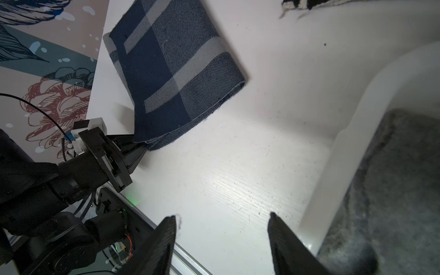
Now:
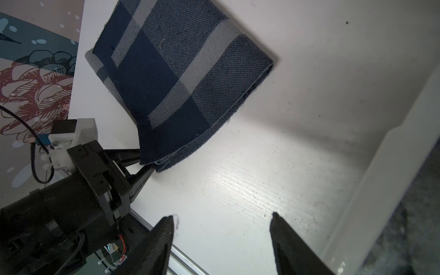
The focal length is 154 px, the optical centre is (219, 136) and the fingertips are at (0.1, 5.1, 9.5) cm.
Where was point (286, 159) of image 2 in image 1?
[276, 162]
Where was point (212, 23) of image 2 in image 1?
[205, 38]
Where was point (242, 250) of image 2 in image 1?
[239, 247]
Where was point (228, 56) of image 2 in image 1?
[212, 67]
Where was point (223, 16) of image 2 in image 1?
[214, 33]
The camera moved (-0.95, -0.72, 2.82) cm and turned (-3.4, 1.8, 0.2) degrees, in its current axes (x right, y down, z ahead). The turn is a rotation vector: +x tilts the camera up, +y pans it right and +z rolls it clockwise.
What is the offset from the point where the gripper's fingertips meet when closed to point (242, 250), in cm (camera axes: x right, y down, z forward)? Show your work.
Match in image 1: (239, 247)
Lens distortion: small
Without the rotation = (239, 247) rotated by (3.4, -1.8, -0.2) degrees = (234, 233)
Parallax in y = 233 − 250 = -17 px
Pixels from centre = 233 − 136 = 97 px
Depth = (focal length × move down − pixels from centre × move ahead) / parallax = (154 × (-0.72) − 97 × 2.82) / (-17) = (-110.88 − 273.54) / (-17) = -384.42 / (-17) = 22.6 cm
Right of the camera ≈ 3.2 cm
Down from the camera ≈ 15.6 cm
From the fingertips = (right, down, depth) − fingertips = (3.2, 15.6, 22.6) − (0.1, 5.1, 9.5) = (3.1, 10.5, 13.1) cm
Between the fingers? no
